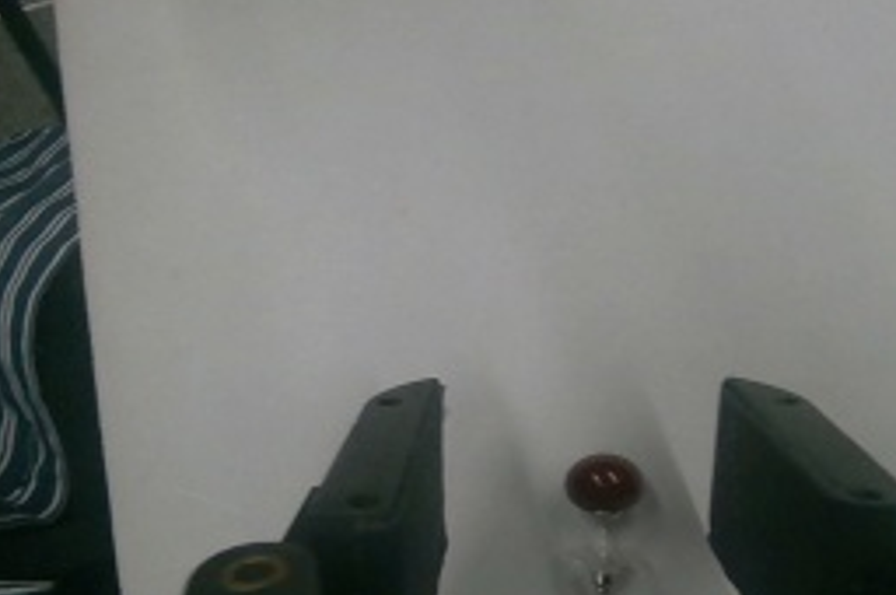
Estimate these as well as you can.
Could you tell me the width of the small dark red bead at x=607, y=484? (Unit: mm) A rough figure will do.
11 millimetres

